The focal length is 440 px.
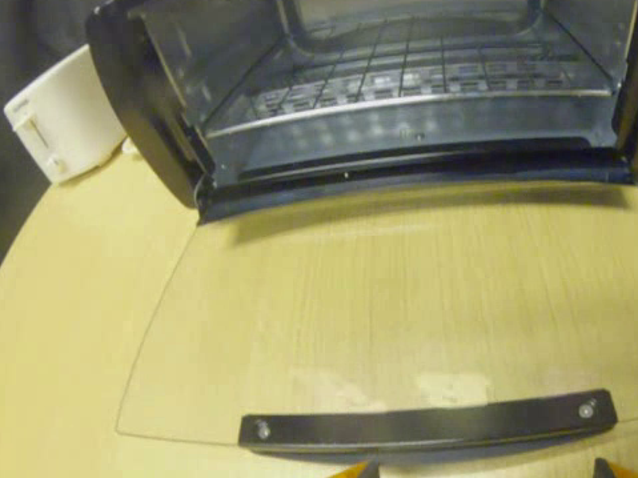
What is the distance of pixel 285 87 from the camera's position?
0.32 meters

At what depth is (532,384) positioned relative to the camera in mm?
163

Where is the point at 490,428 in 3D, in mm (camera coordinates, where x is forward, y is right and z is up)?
(139, 60, -81)

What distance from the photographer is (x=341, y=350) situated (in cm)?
20.6

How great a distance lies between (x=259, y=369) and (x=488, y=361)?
11.4 cm

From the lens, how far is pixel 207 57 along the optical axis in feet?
0.82

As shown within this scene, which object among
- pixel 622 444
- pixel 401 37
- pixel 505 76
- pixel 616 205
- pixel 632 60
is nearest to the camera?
pixel 622 444

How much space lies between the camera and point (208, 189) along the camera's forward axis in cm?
27.1

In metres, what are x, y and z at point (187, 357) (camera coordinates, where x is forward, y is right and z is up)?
(0.235, -0.080, -0.070)

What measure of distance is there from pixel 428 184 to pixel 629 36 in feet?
0.47

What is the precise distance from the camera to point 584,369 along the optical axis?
0.519ft

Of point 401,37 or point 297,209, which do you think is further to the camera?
point 401,37

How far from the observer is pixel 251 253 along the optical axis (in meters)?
0.27

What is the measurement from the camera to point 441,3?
1.121 ft

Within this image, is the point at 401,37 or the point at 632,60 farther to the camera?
the point at 401,37

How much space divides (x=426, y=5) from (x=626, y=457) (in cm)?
42.0

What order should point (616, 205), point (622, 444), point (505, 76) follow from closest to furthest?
1. point (622, 444)
2. point (616, 205)
3. point (505, 76)

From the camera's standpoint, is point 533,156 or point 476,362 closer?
point 476,362

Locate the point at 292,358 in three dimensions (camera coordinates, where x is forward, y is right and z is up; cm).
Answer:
(21.1, -1.6, -6.6)

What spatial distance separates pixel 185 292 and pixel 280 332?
8.1 centimetres

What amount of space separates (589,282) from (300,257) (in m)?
0.16

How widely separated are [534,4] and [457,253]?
30.7 centimetres

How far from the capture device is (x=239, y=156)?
278 mm
